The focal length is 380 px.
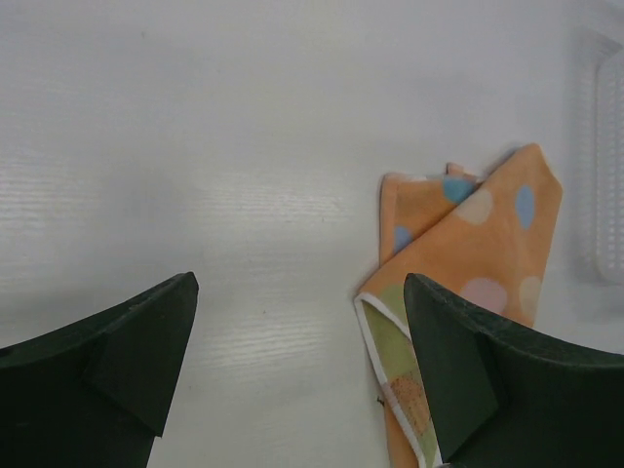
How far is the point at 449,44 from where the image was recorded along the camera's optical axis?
343 millimetres

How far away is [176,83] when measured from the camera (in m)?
0.224

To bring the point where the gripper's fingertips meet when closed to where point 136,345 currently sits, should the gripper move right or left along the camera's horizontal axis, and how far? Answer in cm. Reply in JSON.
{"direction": "left", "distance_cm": 4.1}

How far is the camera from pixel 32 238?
188 millimetres

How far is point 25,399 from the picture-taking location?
62 millimetres

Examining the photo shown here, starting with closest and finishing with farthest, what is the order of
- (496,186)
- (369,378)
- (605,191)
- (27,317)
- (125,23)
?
(27,317)
(125,23)
(369,378)
(496,186)
(605,191)

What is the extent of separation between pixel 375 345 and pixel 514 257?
0.531ft

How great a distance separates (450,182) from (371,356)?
16.3 centimetres

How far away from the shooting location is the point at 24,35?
0.615 ft

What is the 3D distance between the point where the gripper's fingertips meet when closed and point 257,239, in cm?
10.5

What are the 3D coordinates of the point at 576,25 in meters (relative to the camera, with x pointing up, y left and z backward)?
(0.257, -0.316, -0.455)

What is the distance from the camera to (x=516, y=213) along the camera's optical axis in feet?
1.181

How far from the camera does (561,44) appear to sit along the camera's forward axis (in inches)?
17.21

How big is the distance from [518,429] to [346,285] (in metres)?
0.216

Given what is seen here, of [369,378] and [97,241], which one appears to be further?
[369,378]

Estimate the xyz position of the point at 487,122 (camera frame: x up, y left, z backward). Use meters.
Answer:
(0.114, -0.169, -0.369)

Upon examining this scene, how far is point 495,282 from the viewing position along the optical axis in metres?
0.338

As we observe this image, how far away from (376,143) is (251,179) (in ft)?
0.362

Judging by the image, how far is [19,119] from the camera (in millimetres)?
186

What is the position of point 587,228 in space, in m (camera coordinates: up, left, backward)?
(0.013, -0.336, -0.465)

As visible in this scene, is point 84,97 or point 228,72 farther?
point 228,72

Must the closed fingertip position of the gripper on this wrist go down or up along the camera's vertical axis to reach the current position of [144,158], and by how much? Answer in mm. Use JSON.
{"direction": "up", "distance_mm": 62}

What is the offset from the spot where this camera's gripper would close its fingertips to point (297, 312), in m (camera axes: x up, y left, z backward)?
(-0.034, 0.006, -0.113)

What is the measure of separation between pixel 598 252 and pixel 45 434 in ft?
1.861

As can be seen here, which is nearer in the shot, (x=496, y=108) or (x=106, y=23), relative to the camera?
(x=106, y=23)

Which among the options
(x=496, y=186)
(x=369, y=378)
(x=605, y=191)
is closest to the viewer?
(x=369, y=378)

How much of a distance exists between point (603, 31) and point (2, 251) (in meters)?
0.664
